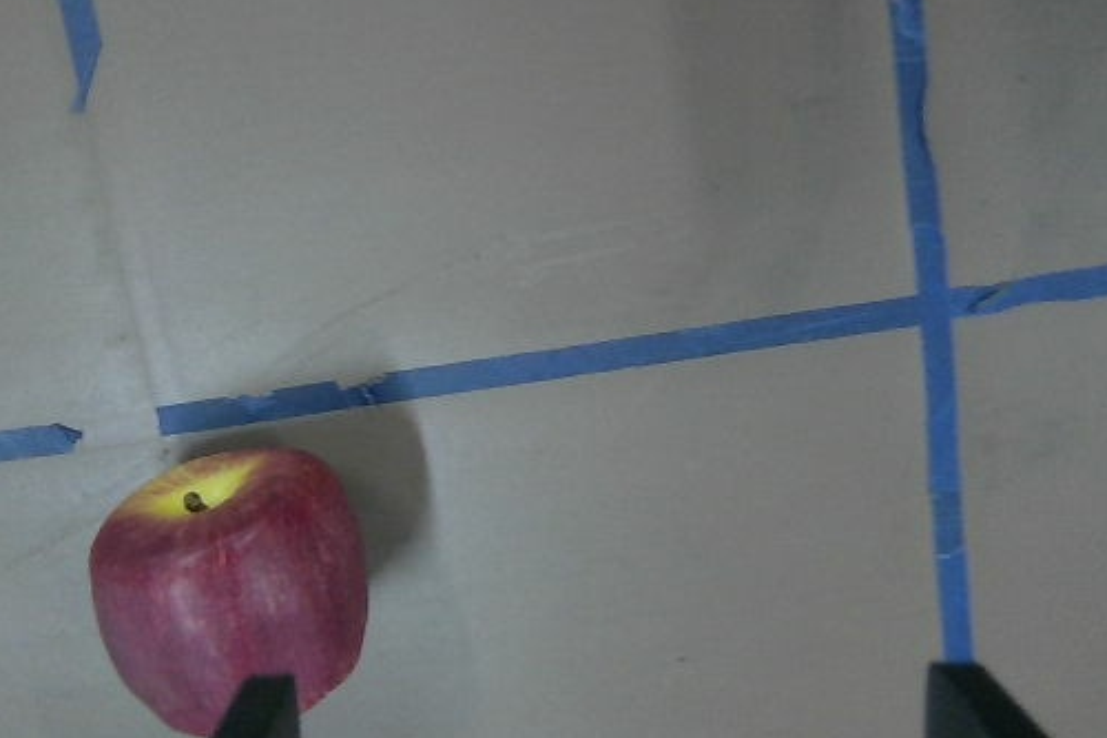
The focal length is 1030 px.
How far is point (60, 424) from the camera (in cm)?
32.6
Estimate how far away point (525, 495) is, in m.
0.331
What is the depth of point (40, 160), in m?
0.308
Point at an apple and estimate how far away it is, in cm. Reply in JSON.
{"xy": [226, 564], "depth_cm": 26.9}
